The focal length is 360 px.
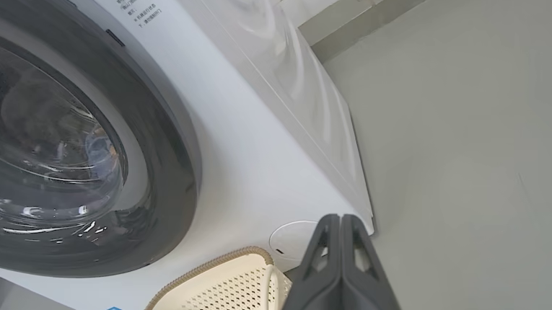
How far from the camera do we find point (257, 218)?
0.518m

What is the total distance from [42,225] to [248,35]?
39.0cm

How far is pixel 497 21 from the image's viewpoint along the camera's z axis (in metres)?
0.704

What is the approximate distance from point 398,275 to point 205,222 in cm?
28.7

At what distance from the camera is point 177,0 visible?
0.341 meters

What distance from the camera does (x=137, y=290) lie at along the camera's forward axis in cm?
64.7

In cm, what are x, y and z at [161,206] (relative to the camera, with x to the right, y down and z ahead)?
(-13.2, 6.2, 44.2)

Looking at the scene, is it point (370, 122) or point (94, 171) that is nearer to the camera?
point (94, 171)

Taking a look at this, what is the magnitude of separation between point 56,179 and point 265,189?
293 mm

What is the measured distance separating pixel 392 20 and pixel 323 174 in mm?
721

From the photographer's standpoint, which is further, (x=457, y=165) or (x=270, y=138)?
(x=457, y=165)

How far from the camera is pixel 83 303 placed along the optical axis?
0.680 m

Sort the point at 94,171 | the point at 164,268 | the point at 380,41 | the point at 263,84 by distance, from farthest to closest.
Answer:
the point at 380,41, the point at 164,268, the point at 94,171, the point at 263,84

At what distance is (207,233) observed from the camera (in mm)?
545

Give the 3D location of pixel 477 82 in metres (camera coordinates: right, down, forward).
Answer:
(0.384, -0.139, 0.624)

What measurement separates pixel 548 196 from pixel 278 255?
400mm

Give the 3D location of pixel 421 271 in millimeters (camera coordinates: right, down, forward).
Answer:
(200, 161, 454)

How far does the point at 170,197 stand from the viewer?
0.432m

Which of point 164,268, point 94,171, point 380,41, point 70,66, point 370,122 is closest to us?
point 70,66

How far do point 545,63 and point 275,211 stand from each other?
522 mm

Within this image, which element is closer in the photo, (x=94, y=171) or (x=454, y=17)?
(x=94, y=171)

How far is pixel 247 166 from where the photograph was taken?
456 mm

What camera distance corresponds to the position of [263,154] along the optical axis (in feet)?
1.456
